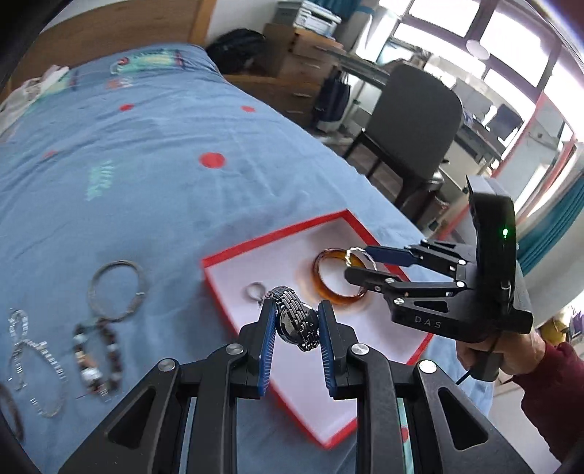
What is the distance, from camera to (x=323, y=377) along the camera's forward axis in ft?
0.654

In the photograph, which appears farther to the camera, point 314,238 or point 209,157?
point 209,157

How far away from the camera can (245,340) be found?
0.087m

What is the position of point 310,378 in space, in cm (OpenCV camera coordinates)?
(1.3, 12.7, 19.5)

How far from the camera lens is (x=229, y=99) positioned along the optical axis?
552 millimetres

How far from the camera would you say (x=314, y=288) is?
0.258 meters

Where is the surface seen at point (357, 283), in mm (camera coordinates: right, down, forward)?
(55, 32, 197)

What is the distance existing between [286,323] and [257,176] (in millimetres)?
285

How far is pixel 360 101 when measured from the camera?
1.485m

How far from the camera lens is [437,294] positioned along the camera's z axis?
5.75 inches

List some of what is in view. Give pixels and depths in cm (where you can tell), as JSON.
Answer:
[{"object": "dark chair", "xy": [412, 131], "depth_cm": 77.5}, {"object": "thin metal hoop", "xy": [116, 290]}, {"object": "twisted silver bangle", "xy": [360, 255]}, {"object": "dark metal-link watch", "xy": [298, 317], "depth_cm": 11.5}, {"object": "beaded bracelet", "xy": [96, 359]}, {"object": "amber bangle", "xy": [321, 288]}]

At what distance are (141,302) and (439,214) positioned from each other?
1.550 metres

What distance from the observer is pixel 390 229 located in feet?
1.221

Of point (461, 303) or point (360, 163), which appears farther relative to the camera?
point (360, 163)

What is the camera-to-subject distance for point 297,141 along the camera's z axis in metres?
0.481

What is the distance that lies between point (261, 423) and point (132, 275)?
0.195 meters

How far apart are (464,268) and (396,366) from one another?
14.0 centimetres

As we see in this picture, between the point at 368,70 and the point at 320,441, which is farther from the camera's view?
the point at 368,70
